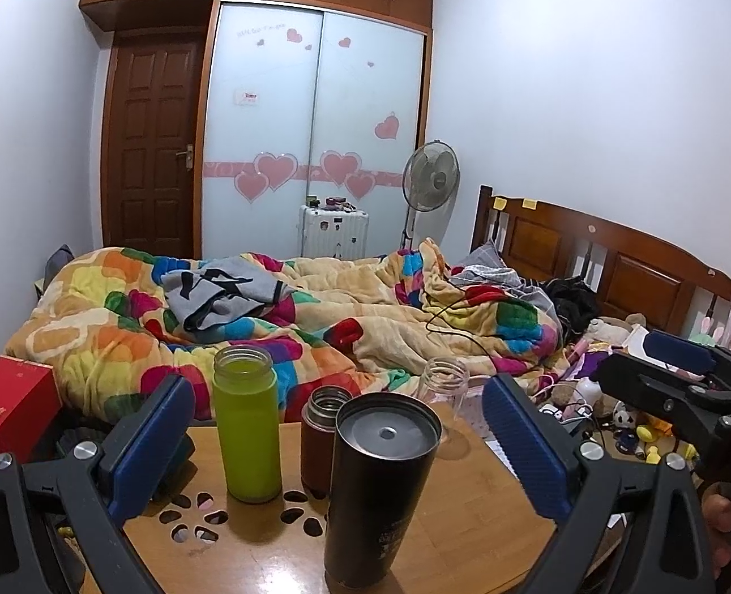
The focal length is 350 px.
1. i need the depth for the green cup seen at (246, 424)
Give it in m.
roughly 0.291 meters
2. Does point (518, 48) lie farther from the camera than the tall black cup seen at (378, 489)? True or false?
true
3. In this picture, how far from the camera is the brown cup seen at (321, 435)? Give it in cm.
roughly 32.7 centimeters
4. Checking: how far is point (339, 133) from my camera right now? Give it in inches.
roughly 84.2 inches
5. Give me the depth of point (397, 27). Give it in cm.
roughly 193.1 centimeters
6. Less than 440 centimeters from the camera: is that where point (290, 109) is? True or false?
true
